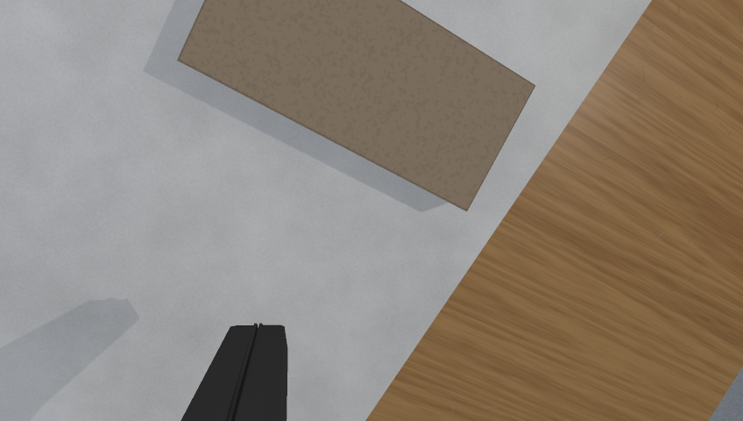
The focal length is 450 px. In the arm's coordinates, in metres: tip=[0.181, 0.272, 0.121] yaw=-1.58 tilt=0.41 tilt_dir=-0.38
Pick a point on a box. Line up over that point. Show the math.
Box: at (367, 82)
Spot straight below the gripper: (272, 254)
Offset right in the picture ≈ 0.039 m
Offset up in the picture ≈ 0.071 m
Picture right, in the arm's axes = (cos(yaw), sin(yaw)) = (cos(-1.58), sin(-1.58)) = (-0.009, -1.000)
Picture up, in the arm's axes = (-sin(yaw), cos(yaw)) = (1.000, -0.009)
Move = offset right × picture right + offset up × picture up = 0.039 × (-0.009, -1.000) + 0.071 × (1.000, -0.009) = (0.071, -0.040) m
Target = tip + move = (0.181, 0.272) + (0.071, -0.040) = (0.252, 0.232) m
Distance to move = √(0.071² + (-0.040)²) = 0.081 m
Lined up before moving (within 0.02 m)? 0.081 ≥ 0.02, so no
